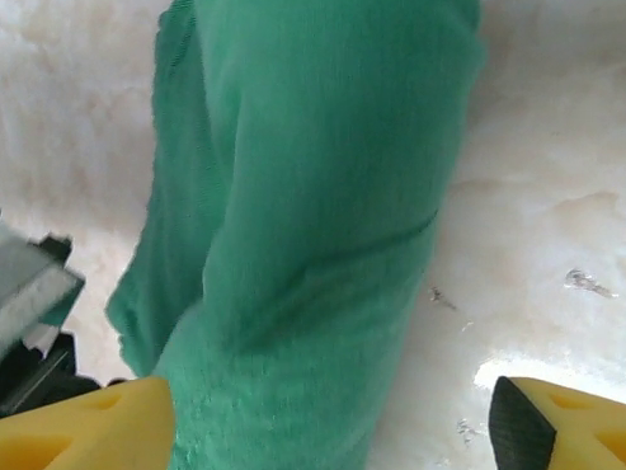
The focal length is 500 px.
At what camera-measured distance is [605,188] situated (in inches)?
6.16

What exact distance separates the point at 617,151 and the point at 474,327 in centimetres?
8.1

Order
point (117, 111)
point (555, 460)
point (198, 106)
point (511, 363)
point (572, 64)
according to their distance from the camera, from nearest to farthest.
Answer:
point (555, 460) < point (572, 64) < point (511, 363) < point (198, 106) < point (117, 111)

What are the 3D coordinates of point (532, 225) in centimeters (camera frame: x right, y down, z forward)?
(7.7, -0.3, 17.2)

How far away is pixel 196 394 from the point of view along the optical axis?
14.3cm

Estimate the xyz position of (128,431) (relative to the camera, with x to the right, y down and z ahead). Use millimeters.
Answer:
(-28, 30, 78)

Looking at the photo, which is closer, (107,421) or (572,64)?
(107,421)

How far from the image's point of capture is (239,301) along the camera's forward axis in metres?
0.128

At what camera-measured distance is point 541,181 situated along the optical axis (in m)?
0.168

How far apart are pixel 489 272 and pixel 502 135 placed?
0.166 ft

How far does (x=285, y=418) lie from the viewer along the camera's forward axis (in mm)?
142

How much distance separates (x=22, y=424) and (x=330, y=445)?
9.7 cm

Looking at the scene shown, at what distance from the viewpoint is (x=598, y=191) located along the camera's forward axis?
0.517 ft

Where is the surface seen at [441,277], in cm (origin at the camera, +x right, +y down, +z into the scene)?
(5.1, 1.7, 19.6)

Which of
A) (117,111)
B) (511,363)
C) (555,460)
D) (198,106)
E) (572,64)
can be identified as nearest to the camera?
(555,460)

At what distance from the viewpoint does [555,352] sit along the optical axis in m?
0.175

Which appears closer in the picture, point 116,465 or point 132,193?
point 116,465

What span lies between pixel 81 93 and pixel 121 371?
19.0 cm

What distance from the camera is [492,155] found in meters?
0.176

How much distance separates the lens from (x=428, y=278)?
0.200 meters

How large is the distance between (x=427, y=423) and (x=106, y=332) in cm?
24.2

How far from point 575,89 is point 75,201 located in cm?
32.1

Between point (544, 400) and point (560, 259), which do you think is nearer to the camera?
point (544, 400)
